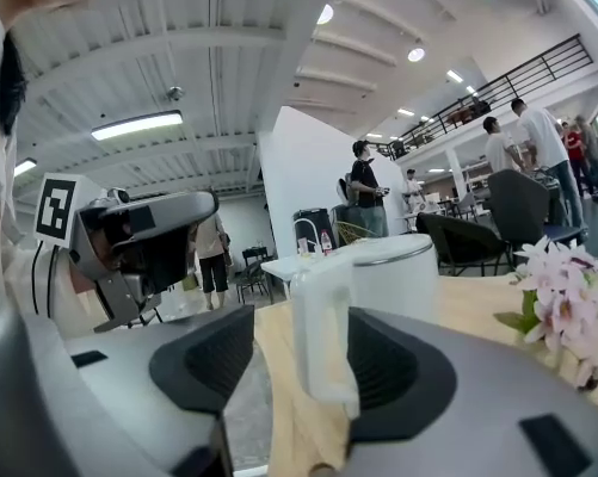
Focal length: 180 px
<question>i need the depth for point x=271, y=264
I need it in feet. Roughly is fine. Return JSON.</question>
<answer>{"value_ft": 5}</answer>
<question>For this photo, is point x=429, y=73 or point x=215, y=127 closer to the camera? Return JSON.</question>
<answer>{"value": "point x=215, y=127"}</answer>
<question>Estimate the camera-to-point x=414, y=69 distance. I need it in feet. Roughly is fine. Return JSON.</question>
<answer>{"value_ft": 11}</answer>
